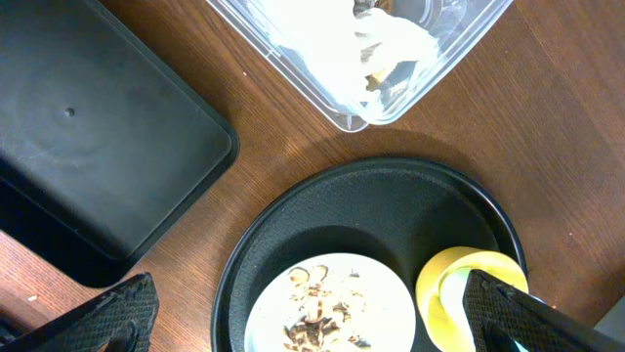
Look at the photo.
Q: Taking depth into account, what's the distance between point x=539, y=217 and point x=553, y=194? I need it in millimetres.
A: ~33 mm
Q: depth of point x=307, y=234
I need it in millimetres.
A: ~335 mm
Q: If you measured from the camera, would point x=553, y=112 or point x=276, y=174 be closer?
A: point x=276, y=174
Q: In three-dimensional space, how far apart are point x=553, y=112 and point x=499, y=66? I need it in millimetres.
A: ~93 mm
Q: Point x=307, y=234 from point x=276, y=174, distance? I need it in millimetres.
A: ~71 mm
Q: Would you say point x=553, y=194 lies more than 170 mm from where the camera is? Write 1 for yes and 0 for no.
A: 1
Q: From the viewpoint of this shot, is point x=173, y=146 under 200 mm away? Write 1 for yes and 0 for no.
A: 0
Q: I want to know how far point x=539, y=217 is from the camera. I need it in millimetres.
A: ~390 mm
